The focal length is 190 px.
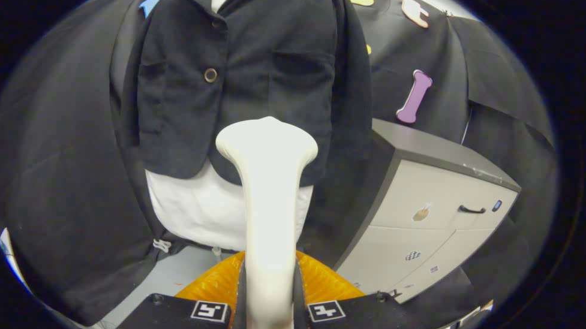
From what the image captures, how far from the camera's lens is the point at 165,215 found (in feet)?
1.040

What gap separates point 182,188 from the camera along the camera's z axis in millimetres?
296

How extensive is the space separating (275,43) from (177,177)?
0.964 feet

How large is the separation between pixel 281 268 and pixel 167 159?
27.4 centimetres

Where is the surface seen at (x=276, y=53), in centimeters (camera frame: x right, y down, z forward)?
(-1.8, -18.9, 23.9)

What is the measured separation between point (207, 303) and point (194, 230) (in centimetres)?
33.2

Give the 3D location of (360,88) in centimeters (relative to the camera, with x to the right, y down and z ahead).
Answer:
(11.1, -14.2, 27.7)

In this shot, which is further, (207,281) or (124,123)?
(124,123)

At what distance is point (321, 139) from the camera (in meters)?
0.283

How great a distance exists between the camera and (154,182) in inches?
11.46

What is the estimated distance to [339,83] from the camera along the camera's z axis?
11.15 inches

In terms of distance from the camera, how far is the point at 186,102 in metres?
0.245

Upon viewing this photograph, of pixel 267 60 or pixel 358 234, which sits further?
pixel 358 234

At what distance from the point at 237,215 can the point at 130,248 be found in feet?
3.308

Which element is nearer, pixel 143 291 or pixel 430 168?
pixel 430 168

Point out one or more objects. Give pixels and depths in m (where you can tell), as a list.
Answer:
- white shirt [201,209]: 0.313 m
- grey cabinet [435,209]: 0.288 m
- white garment steamer [267,197]
- brass button [210,75]: 0.234 m
- black jacket [249,60]: 0.239 m

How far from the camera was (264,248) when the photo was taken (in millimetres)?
112

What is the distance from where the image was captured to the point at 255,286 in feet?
0.312
